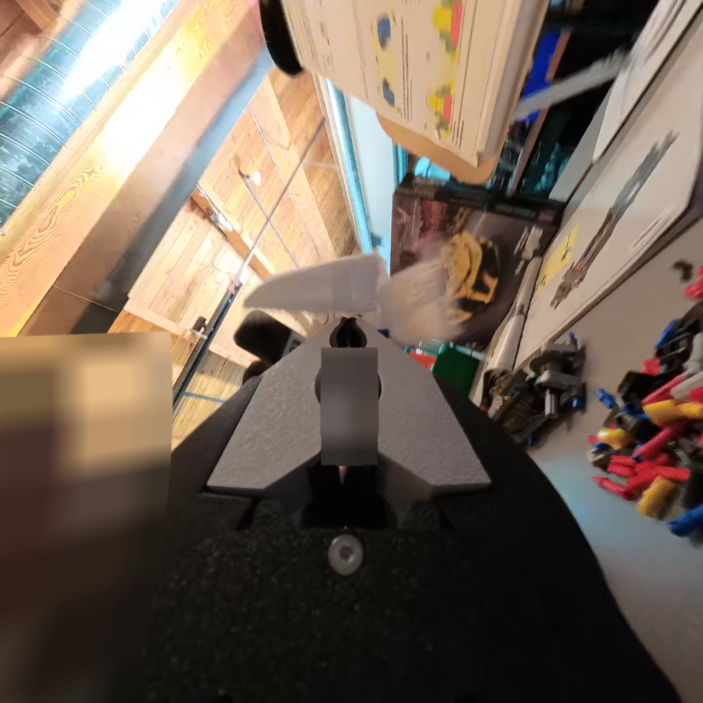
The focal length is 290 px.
State how much farther from the camera point <659, 350> is than point <208, 651>. Measure in metres. Digits only. 0.091
Point <103, 48> or point <220, 281>: which one is nearer the camera? point <103, 48>
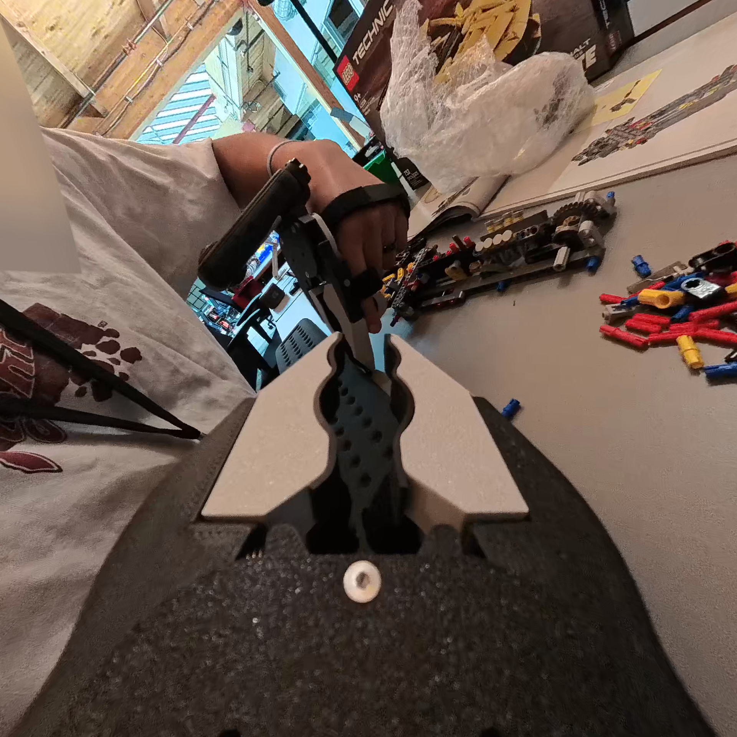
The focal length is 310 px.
State how much farther from the camera point <268, 8> is than point <631, 316>. Measure in metres. Digits only. 3.951
Point <651, 162> or point <152, 218>: which one is nearer the camera? point <651, 162>
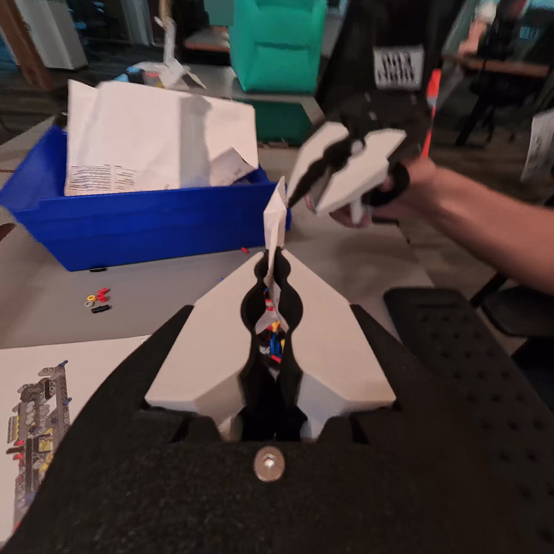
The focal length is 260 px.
State how much farther from the camera point <536, 27> is than point <355, 46>. Measure in metres. Digits only. 2.208
Point <17, 268> or point <445, 83>: which one is nearer the camera? point <17, 268>
